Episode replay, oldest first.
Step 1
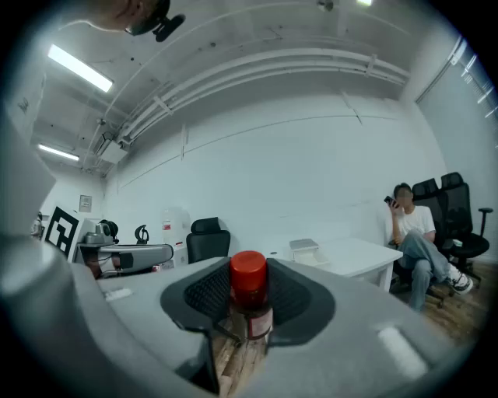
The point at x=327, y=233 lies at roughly 1000 mm from the camera.
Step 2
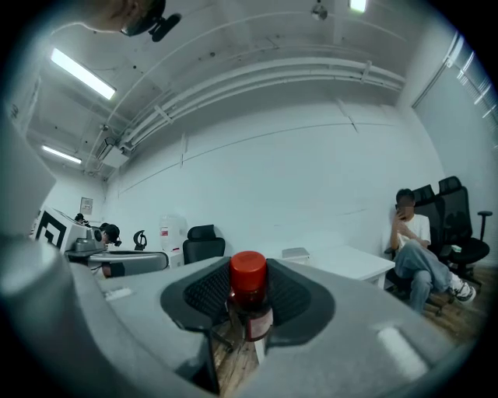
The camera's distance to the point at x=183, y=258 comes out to 1176 mm.
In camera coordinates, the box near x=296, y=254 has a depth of 807 mm.
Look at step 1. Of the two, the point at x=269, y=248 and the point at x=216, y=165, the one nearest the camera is the point at x=269, y=248.
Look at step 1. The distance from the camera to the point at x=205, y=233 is 1175 mm.
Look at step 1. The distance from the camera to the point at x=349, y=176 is 1008 mm.
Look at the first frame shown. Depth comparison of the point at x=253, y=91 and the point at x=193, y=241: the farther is the point at x=253, y=91.
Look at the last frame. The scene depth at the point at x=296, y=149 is 1229 mm.
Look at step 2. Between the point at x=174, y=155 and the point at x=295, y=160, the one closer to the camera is the point at x=295, y=160.
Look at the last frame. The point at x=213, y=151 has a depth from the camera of 1488 mm.
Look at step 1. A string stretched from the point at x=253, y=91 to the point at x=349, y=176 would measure 1767 mm.
